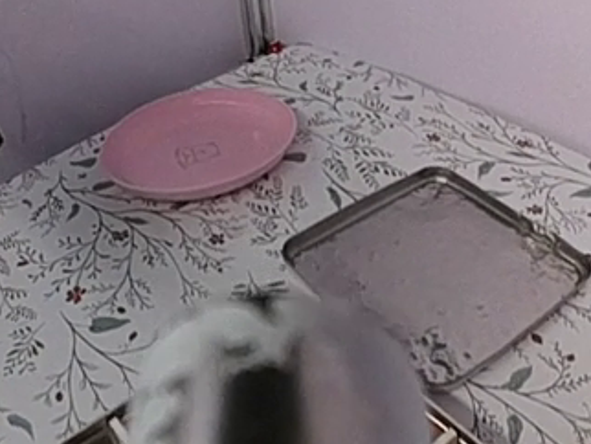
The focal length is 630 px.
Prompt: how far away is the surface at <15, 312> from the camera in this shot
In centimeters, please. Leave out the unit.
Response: 47

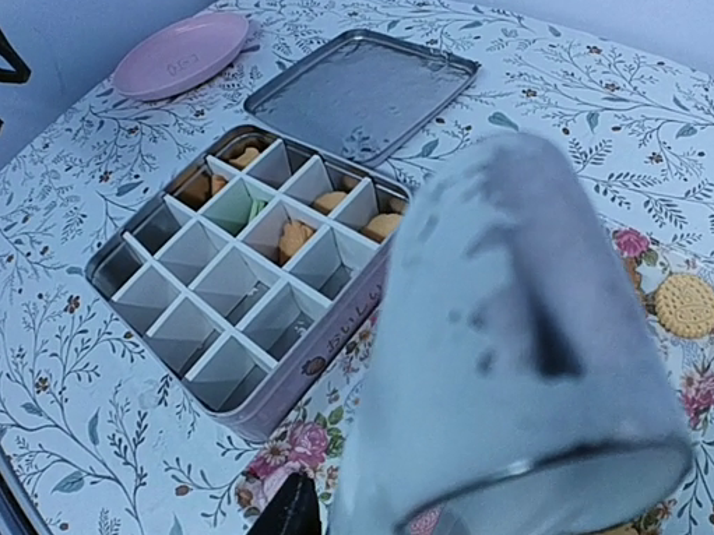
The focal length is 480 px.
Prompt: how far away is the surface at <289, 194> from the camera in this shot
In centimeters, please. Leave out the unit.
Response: 33

